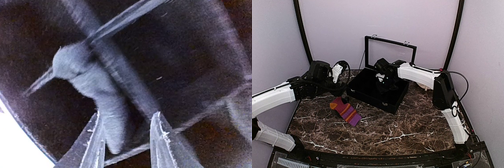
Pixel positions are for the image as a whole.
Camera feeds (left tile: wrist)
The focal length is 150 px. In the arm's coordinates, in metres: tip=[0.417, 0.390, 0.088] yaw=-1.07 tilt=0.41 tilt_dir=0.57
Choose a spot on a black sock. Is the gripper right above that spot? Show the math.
Black sock: pixel (84, 72)
Where the gripper would land: (130, 99)
Error right in the picture ≈ -0.030 m
Error up in the picture ≈ 0.022 m
Picture right, in the arm's axes = (cos(yaw), sin(yaw)) = (cos(-1.07), sin(-1.07)) = (0.480, -0.877)
Picture up, in the arm's axes = (-sin(yaw), cos(yaw)) = (0.877, 0.480)
Move = error right · picture right + error up · picture up = -0.030 · (0.480, -0.877) + 0.022 · (0.877, 0.480) = (0.005, 0.037) m
Target = tip + move = (0.417, 0.390) + (0.005, 0.037) = (0.422, 0.427) m
Distance to move = √(0.005² + 0.037²) = 0.037 m
Lined up (within 0.02 m)? 0.037 ≥ 0.02, so no
